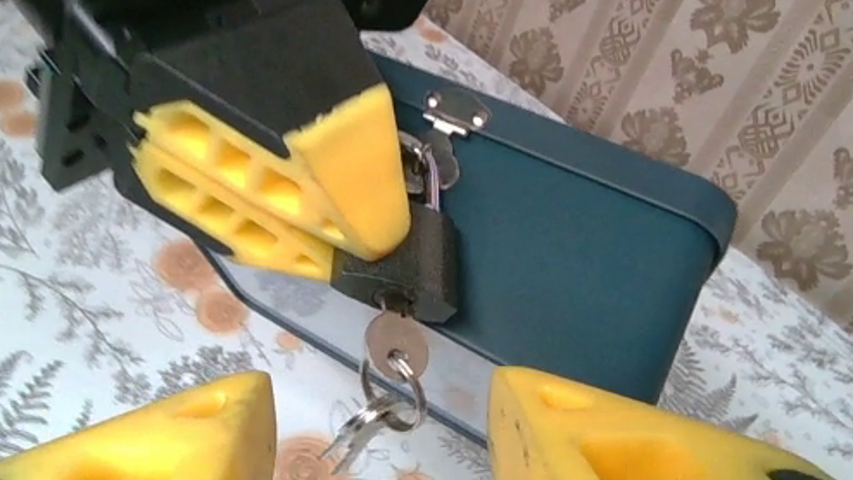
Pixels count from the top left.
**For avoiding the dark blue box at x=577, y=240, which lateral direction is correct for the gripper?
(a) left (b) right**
a

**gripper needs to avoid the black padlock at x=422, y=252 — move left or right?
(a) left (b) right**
a

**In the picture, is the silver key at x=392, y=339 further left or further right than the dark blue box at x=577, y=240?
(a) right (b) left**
b

